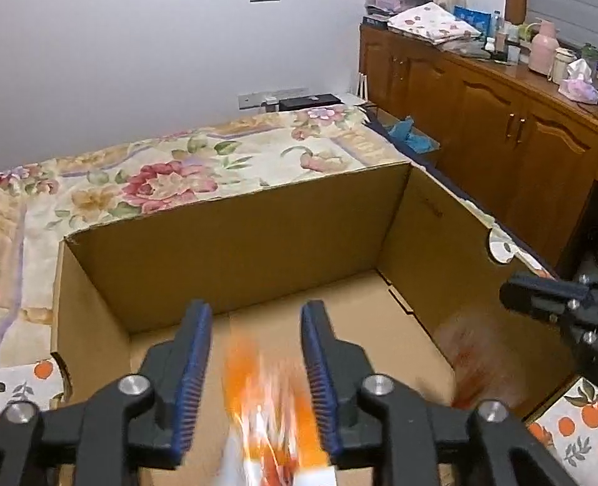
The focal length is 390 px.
> Guess how far point (234, 197) is from the lens. Tell me briefly.
Maybe 28.4 centimeters.
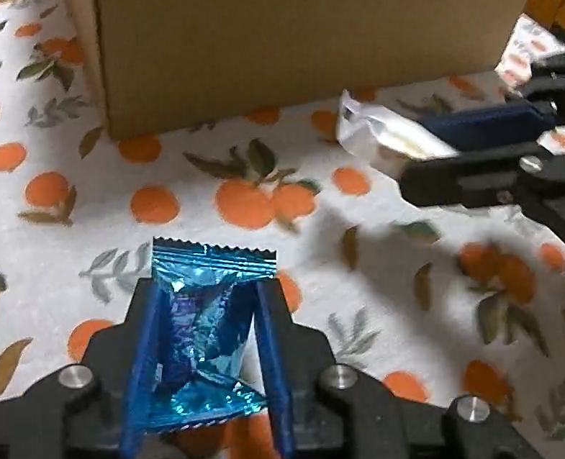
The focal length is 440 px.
> Guess how far point (72, 67) is from the lens. Tell me briefly.
Maybe 22.8 centimeters.
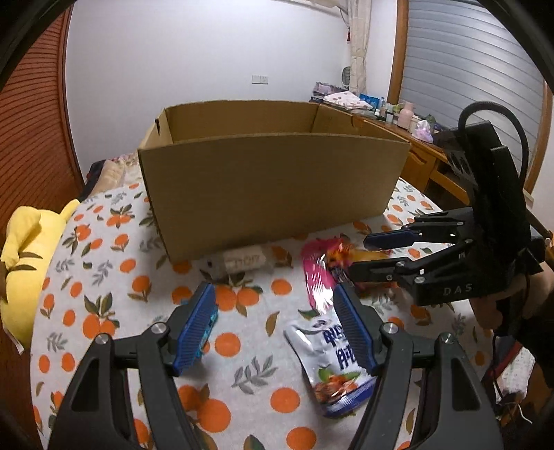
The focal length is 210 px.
> Guess how far point (224, 202) is from the lens. Tell me briefly.
Maybe 17.5 centimeters.
